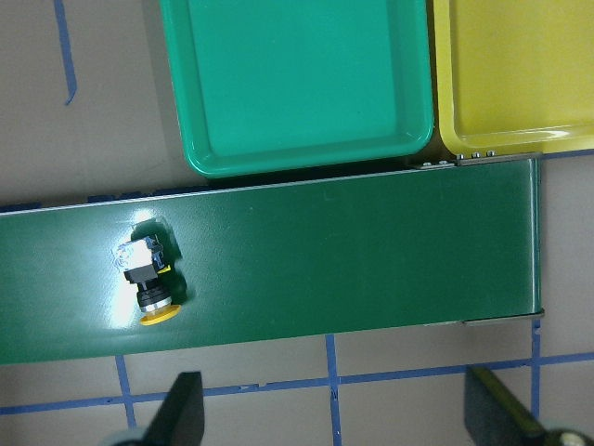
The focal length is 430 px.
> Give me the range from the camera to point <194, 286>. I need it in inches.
16.5 in
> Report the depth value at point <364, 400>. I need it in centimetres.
51.2 cm
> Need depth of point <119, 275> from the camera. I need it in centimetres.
41.6 cm
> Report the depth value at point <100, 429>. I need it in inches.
20.5 in
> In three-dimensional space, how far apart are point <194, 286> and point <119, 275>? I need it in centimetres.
7.3 cm
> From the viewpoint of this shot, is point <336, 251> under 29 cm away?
no
